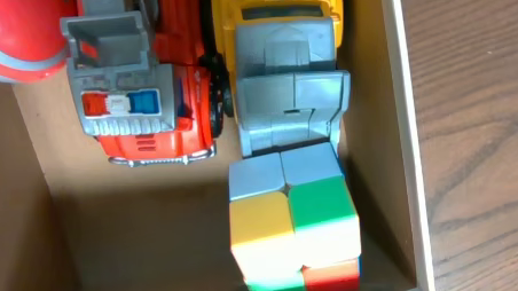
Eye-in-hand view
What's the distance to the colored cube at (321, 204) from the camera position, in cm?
about 13.4 cm
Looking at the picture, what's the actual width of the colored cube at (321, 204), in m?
about 0.022 m
